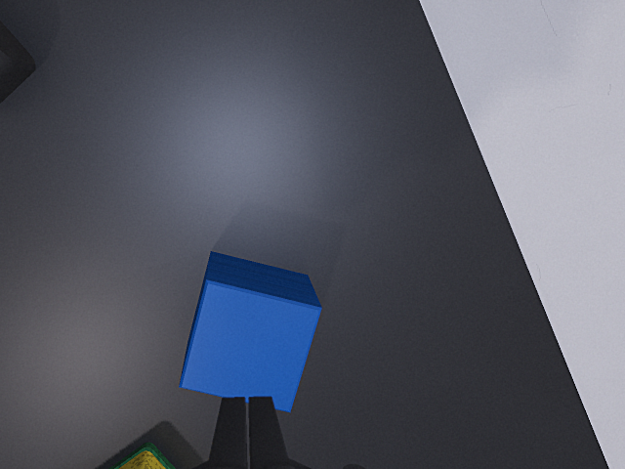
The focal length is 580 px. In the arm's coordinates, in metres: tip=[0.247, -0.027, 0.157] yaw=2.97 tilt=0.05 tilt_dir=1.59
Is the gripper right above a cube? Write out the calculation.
Cube: pixel (250, 331)
Going straight down, the gripper lands at: (244, 344)
Error right in the image ≈ 0.002 m
Error up in the image ≈ 0.004 m
Image right, in the arm's axes = (cos(yaw), sin(yaw)) = (cos(2.97), sin(2.97)) = (-0.985, 0.171)
Image up, in the arm's axes = (-sin(yaw), cos(yaw)) = (-0.171, -0.985)
Move = error right × image right + error up × image up = 0.002 × (-0.985, 0.171) + 0.004 × (-0.171, -0.985) = (-0.003, -0.004) m
Goal = tip + move = (0.247, -0.027) + (-0.003, -0.004) = (0.244, -0.031) m
Length of the move = √((-0.003)² + (-0.004)²) = 0.005 m
Lined up (within 0.02 m)? 0.005 < 0.02, so yes
